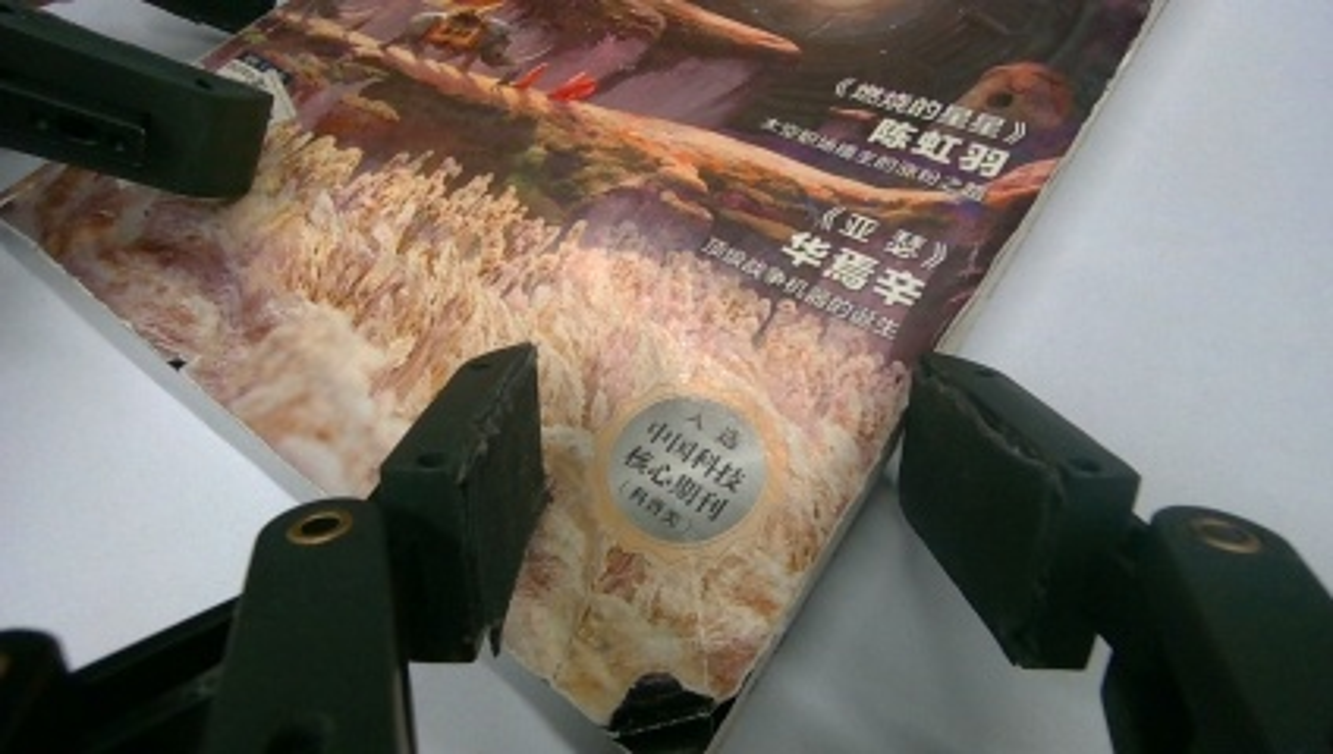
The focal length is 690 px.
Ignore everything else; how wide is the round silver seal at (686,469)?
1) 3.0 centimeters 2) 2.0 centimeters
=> 2
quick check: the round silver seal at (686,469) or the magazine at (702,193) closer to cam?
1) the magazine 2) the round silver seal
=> 2
